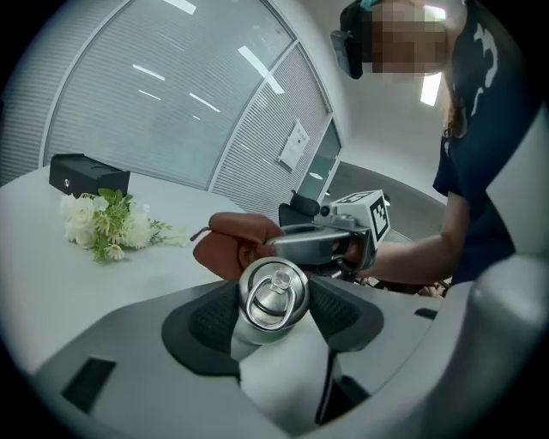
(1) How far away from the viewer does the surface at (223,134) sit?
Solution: 74.8 cm.
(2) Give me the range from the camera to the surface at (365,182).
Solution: 257.1 cm.
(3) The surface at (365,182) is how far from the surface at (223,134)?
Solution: 308.0 cm.
